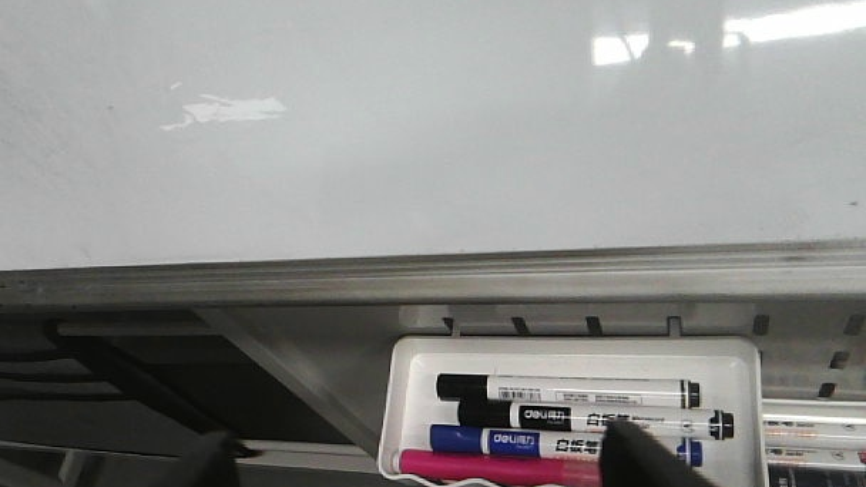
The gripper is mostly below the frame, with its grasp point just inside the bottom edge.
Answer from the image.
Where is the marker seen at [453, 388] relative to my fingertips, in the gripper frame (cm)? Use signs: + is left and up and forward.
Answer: -2.6, -12.9, 26.6
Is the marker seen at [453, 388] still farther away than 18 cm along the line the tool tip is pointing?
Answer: yes
